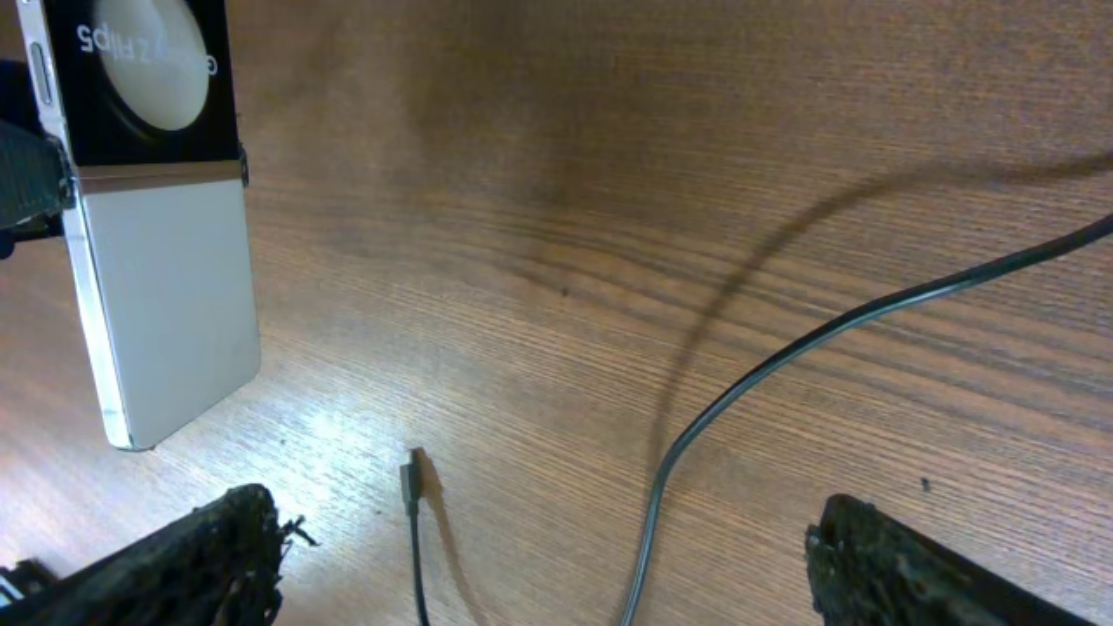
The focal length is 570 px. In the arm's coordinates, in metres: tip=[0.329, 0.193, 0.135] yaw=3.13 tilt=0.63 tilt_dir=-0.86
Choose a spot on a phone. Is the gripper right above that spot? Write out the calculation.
Phone: at (129, 58)
Spot straight below the gripper: (705, 414)
Gap right in the image ≈ -0.129 m
Gap up in the image ≈ 0.106 m
Image right, in the arm's axes = (cos(yaw), sin(yaw)) = (cos(3.13), sin(3.13)) = (-1.000, 0.012)
Image up, in the arm's axes = (-sin(yaw), cos(yaw)) = (-0.012, -1.000)
Move = gap right × image right + gap up × image up = -0.129 × (-1.000, 0.012) + 0.106 × (-0.012, -1.000) = (0.128, -0.108) m
Target = tip + move = (0.329, 0.193) + (0.128, -0.108) = (0.457, 0.085) m
Distance to move = √(0.128² + (-0.108)²) = 0.167 m
Lined up (within 0.02 m)? 0.167 ≥ 0.02, so no
